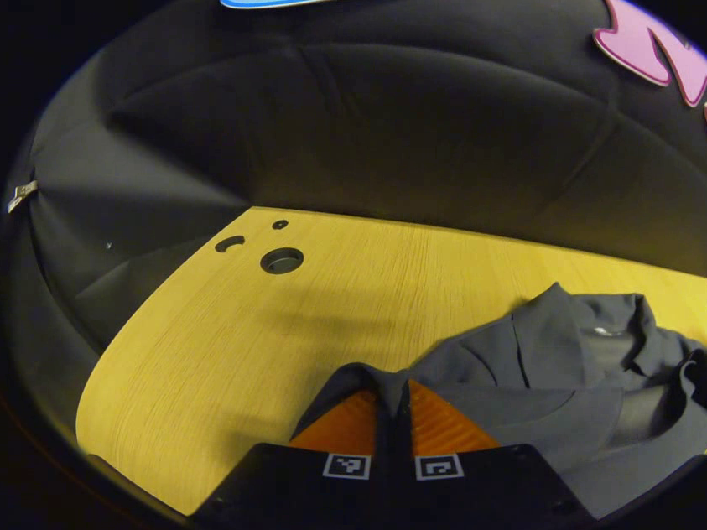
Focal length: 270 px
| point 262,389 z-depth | 18.2 cm |
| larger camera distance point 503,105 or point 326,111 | point 326,111 |
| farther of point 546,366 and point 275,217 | point 275,217 |
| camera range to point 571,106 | 14.7 cm |
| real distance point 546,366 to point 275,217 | 40.7 cm |
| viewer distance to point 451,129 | 22.5 cm |
